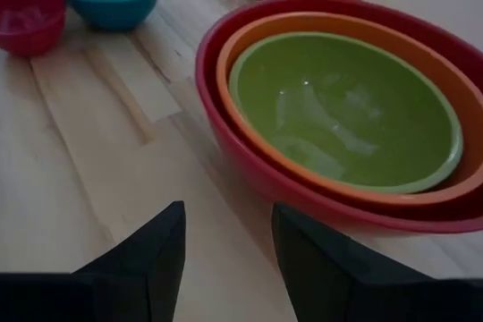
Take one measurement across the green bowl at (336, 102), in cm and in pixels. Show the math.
Real size ≈ 18.4 cm
Opposite edges: (234, 66), (460, 154)
Size in pixels = √((460 - 234)² + (154 - 66)²) = 243 px
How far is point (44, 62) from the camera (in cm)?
37.8
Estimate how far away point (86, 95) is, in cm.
34.7
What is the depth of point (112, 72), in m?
0.373
